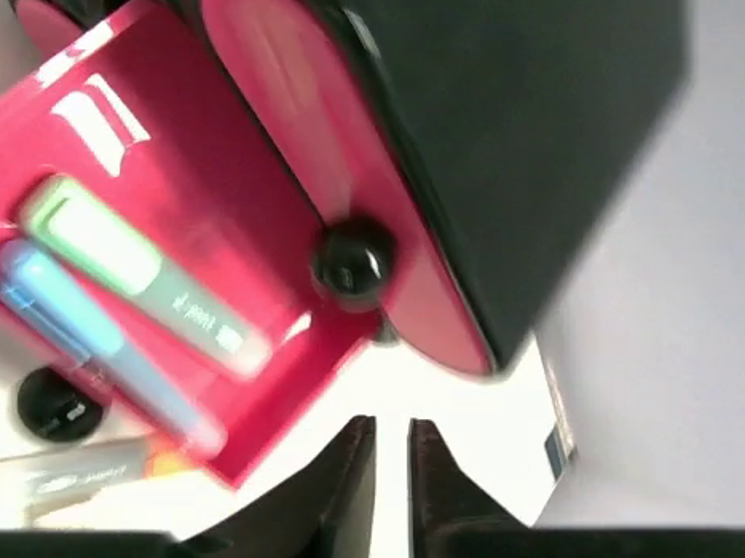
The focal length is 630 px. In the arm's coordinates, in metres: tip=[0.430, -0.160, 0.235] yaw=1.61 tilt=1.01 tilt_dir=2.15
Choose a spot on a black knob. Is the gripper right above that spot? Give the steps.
Black knob: at (59, 412)
Where the gripper would land: (105, 318)
Offset right in the image ≈ -0.021 m
Offset up in the image ≈ -0.028 m
Image right, in the arm's axes = (cos(yaw), sin(yaw)) = (cos(1.61), sin(1.61)) = (-0.039, 0.999)
Image up, in the arm's axes = (-sin(yaw), cos(yaw)) = (-0.999, -0.039)
Move = offset right × image right + offset up × image up = -0.021 × (-0.039, 0.999) + (-0.028) × (-0.999, -0.039) = (0.029, -0.020) m
New position = tip + move = (0.430, -0.160) + (0.029, -0.020) = (0.459, -0.180) m
Distance to move = √(0.029² + (-0.020)²) = 0.035 m
Lined up (within 0.02 m)? 0.035 ≥ 0.02, so no
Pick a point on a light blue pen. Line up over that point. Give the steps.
Light blue pen: at (34, 284)
Where the gripper would land: (105, 318)
Offset right in the image ≈ -0.019 m
Offset up in the image ≈ 0.018 m
Image right, in the arm's axes = (cos(yaw), sin(yaw)) = (cos(1.61), sin(1.61)) = (-0.039, 0.999)
Image up, in the arm's axes = (-sin(yaw), cos(yaw)) = (-0.999, -0.039)
Move = offset right × image right + offset up × image up = -0.019 × (-0.039, 0.999) + 0.018 × (-0.999, -0.039) = (-0.017, -0.020) m
New position = tip + move = (0.430, -0.160) + (-0.017, -0.020) = (0.413, -0.180) m
Distance to move = √((-0.017)² + (-0.020)²) = 0.026 m
Lined up already (within 0.02 m)? 0.026 ≥ 0.02, so no
